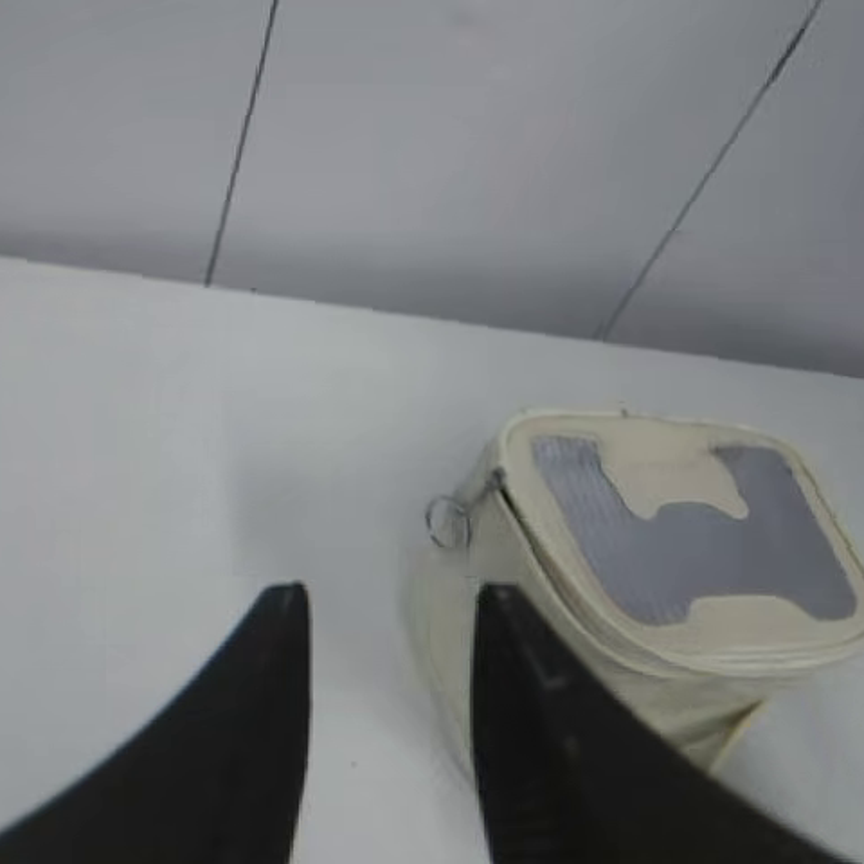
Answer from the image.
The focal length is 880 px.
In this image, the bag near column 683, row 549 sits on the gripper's right.
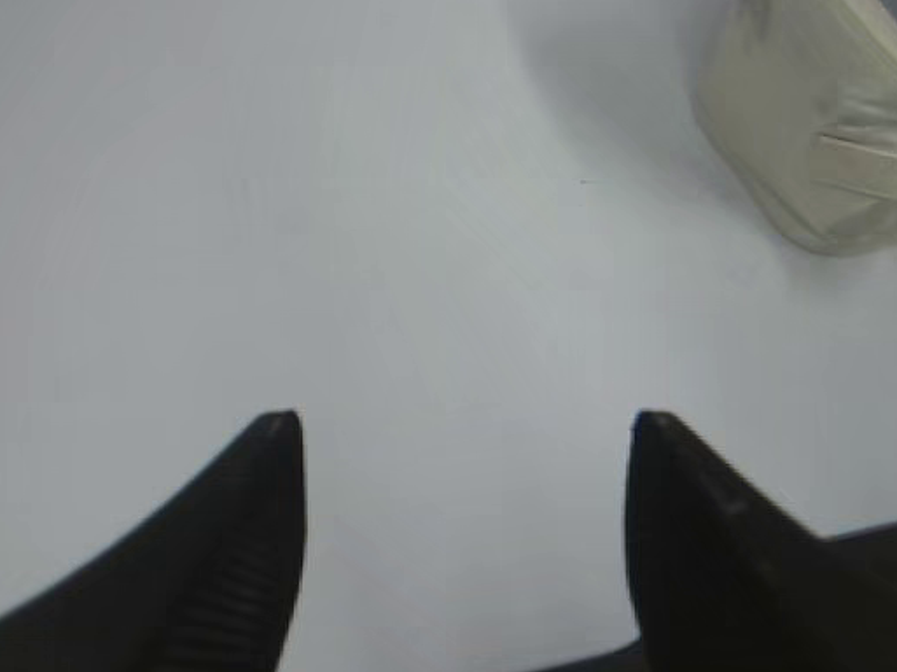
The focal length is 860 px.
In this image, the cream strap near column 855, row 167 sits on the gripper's right.
